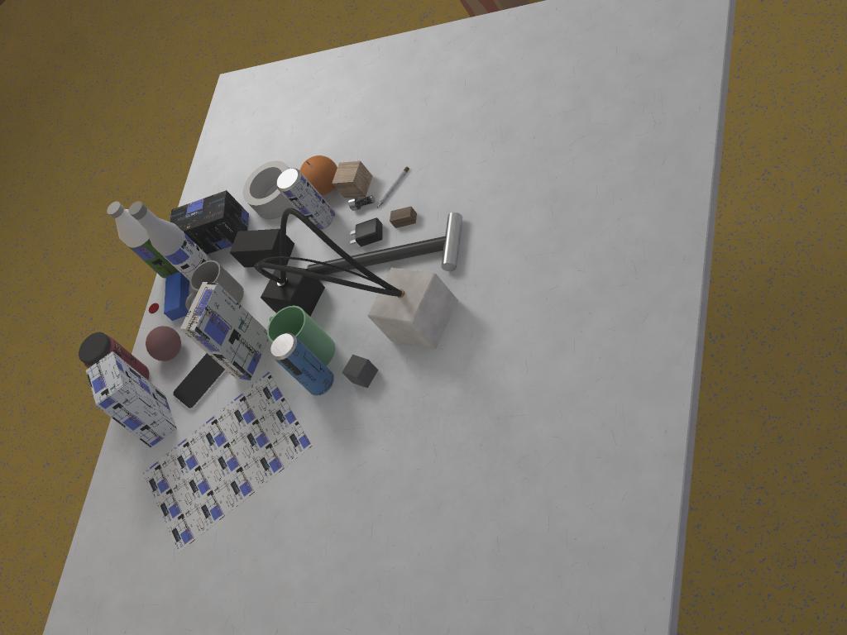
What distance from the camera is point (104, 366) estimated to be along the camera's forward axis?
8.776 feet

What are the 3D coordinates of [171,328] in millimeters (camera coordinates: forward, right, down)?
(2826, -476, 21)

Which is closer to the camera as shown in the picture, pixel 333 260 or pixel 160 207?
pixel 333 260

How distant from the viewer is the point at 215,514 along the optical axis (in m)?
2.584

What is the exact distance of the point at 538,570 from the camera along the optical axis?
7.283 ft

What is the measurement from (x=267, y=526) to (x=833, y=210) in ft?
5.142

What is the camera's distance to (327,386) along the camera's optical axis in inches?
102.51

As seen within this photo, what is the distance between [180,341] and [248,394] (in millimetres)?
215

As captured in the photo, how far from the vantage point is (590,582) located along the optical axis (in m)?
2.168

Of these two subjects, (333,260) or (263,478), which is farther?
(333,260)

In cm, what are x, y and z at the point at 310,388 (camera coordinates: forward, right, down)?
(259.4, -19.6, 12.3)

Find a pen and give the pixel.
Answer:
[394,186]

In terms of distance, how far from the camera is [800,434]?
3.096 meters

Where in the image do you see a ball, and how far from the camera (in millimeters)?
(163, 343), 2800 millimeters

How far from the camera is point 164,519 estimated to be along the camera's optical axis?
2635 mm

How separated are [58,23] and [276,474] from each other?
10.751ft

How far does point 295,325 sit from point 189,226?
38.3cm

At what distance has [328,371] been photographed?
2606mm

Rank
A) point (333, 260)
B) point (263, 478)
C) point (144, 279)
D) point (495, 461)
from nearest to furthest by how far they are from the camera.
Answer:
1. point (495, 461)
2. point (263, 478)
3. point (333, 260)
4. point (144, 279)
